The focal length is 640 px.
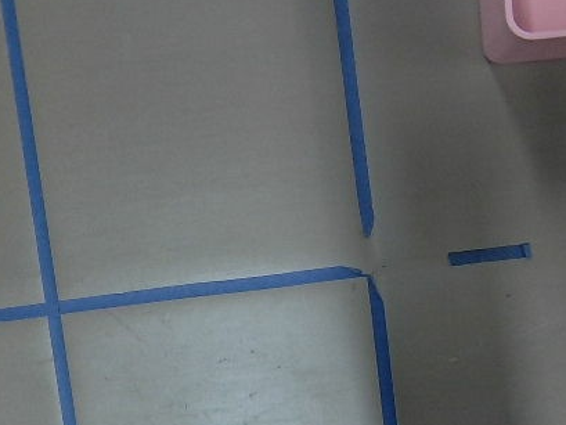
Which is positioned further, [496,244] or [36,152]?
[36,152]

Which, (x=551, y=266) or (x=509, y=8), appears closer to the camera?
(x=509, y=8)

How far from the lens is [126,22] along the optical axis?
1.601 ft

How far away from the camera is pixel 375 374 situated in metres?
0.47

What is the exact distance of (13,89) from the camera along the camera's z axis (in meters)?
0.50

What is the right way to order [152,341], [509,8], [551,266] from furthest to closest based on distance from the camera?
[152,341] → [551,266] → [509,8]

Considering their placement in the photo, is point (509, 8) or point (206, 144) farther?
point (206, 144)

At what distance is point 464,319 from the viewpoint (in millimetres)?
462

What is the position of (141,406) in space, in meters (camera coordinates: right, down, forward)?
(-0.106, 0.147, 0.489)

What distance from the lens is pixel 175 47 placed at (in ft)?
1.59

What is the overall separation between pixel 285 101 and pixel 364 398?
0.746 ft

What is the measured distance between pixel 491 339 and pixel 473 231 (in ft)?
0.27

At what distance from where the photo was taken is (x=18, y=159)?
49.7 cm

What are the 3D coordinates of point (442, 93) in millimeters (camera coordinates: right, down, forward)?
(116, -87, 464)

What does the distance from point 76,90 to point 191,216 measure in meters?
0.12

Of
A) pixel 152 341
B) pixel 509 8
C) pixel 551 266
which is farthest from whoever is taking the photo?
pixel 152 341

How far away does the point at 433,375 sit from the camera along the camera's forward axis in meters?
0.47

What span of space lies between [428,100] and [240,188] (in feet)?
0.50

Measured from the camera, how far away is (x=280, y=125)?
0.48 metres

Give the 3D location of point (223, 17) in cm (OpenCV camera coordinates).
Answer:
(-4.2, -14.1, 48.0)

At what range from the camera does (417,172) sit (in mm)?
466

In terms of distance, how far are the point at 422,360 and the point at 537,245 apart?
4.72 inches

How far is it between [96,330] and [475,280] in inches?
11.23
